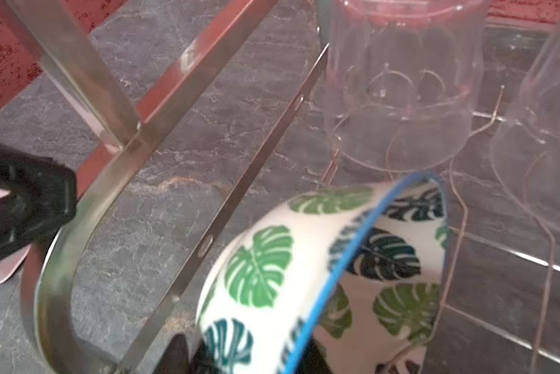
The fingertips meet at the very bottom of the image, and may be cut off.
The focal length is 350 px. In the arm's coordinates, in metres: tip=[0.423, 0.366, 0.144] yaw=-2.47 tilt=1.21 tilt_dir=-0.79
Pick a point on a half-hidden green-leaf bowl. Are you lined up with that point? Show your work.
Half-hidden green-leaf bowl: pixel (262, 263)
Spot straight below the gripper: (232, 354)
Offset right in the image: about 0.014 m
Offset up in the image: about 0.012 m
Image right, in the arm's axes = (cos(yaw), sin(yaw)) = (cos(-2.47), sin(-2.47)) = (-0.783, -0.622)
Image up, in the arm's axes = (-sin(yaw), cos(yaw)) = (0.622, -0.783)
Move = offset right * image right + offset up * image up = 0.014 * (-0.783, -0.622) + 0.012 * (0.622, -0.783) = (-0.003, -0.018) m
Target = tip + move = (0.423, 0.366) + (-0.003, -0.018) = (0.420, 0.348) m
Length of the move = sqrt((-0.003)^2 + (-0.018)^2) = 0.018 m
Lined up (within 0.02 m)? 0.018 < 0.02, so yes
